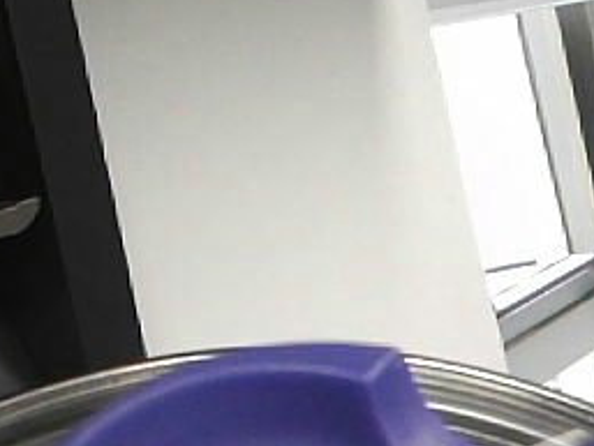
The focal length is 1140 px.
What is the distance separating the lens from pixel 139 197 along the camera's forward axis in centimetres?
60.5

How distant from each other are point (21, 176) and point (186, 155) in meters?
0.162

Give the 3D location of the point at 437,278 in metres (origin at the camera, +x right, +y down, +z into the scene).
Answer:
(0.100, 0.039, 0.801)

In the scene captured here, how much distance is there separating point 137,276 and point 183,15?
0.151 metres

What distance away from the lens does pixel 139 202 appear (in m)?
0.605

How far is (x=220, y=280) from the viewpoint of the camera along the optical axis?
0.644m

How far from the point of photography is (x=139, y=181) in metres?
0.606

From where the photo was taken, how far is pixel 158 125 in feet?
2.029

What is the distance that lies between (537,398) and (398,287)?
586 millimetres

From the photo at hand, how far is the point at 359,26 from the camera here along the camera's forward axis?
758 millimetres

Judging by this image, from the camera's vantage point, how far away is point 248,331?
0.656m

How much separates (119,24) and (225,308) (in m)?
0.166

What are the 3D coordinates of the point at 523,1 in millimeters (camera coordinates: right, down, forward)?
(230, -225, 1145)

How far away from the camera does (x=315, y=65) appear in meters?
0.721

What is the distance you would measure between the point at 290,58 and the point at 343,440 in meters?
0.602

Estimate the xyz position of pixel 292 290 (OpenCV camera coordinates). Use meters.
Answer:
(-0.003, 0.040, 0.687)

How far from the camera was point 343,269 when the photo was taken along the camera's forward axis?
2.382ft
